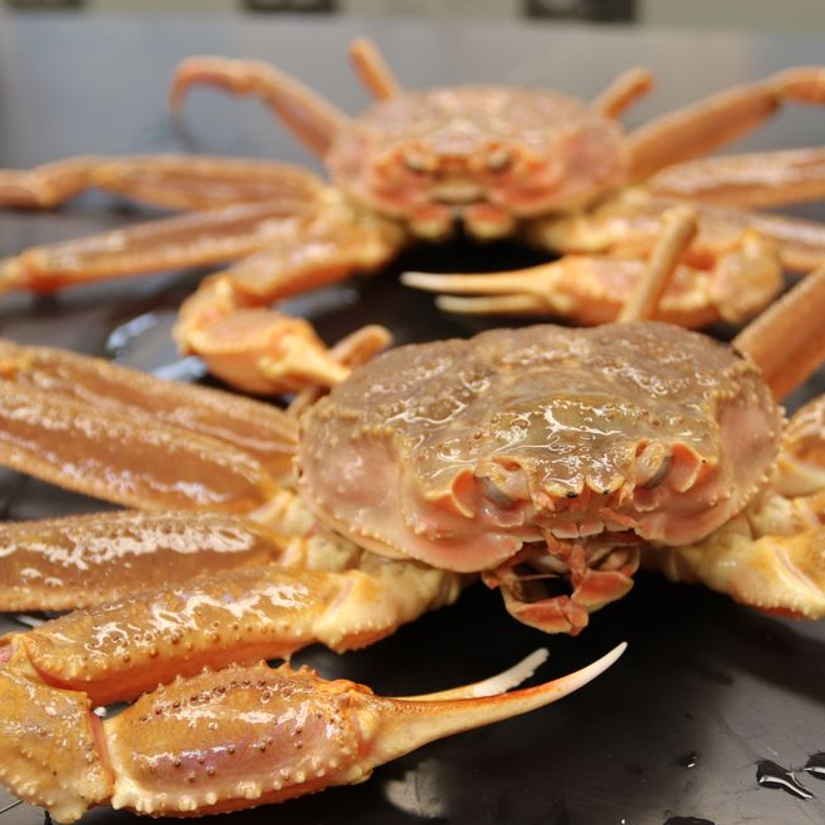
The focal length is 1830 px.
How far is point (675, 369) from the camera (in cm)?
47.4
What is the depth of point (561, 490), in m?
0.427
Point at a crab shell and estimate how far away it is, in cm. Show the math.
Location: (540, 443)
Endpoints: (303, 466), (780, 421)
Apparent size = sqrt((780 - 303)^2 + (466 - 421)^2) = 479 px
Actual size: about 12.0 cm
Depth = focal length * actual size / apparent size = 1830 * 12.0 / 479 = 45.8 cm
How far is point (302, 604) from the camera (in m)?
0.467
